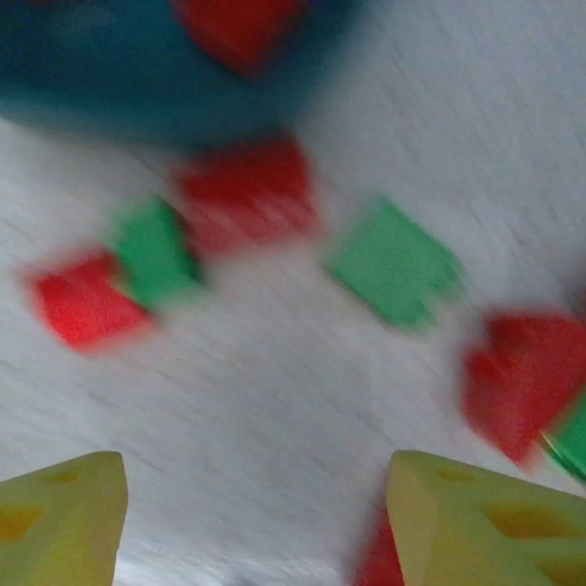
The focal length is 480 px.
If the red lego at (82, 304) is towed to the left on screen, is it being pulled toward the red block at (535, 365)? no
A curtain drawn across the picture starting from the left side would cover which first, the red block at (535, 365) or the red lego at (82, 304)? the red lego
